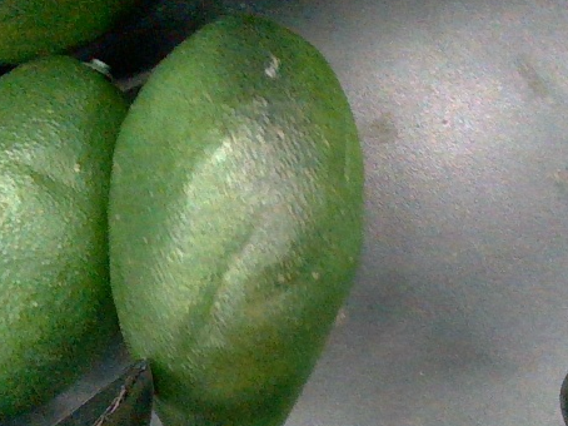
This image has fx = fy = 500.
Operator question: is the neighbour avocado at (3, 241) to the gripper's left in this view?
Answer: Yep.
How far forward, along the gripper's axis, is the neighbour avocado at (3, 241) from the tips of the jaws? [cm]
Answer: 1.3 centimeters.
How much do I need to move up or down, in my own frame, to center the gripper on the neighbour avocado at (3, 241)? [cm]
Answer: Up: 2.5 centimeters.
